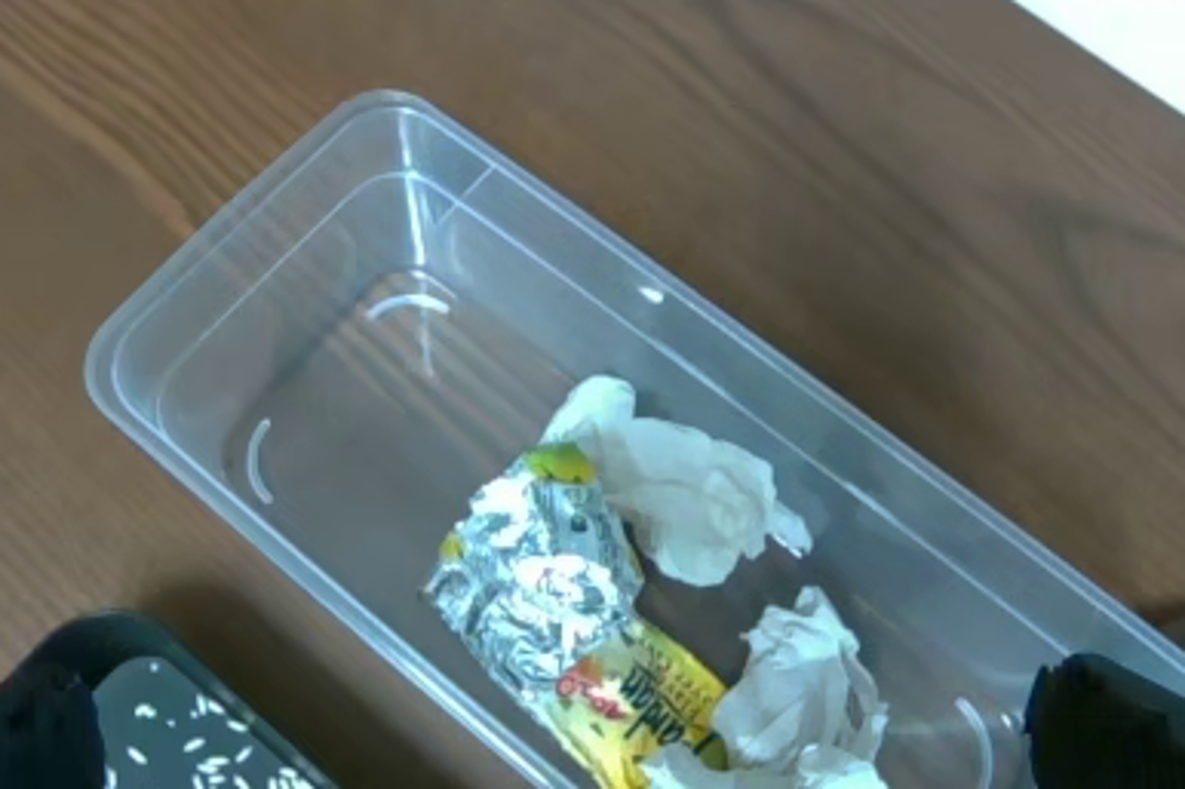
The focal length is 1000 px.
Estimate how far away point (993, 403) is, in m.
0.401
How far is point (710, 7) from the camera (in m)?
0.464
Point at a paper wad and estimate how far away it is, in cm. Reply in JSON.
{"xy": [802, 716], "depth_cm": 31.7}
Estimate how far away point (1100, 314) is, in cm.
42.2
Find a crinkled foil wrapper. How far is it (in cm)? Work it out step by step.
Position in the image: (535, 584)
Edge pixels: (458, 632), (610, 513)
Size in the image = sqrt((610 - 458)^2 + (632 - 513)^2) = 193 px
Physical size ≈ 6.6 cm
Depth = focal length * physical size / size in the image = 1000 * 6.6 / 193 = 34.2 cm
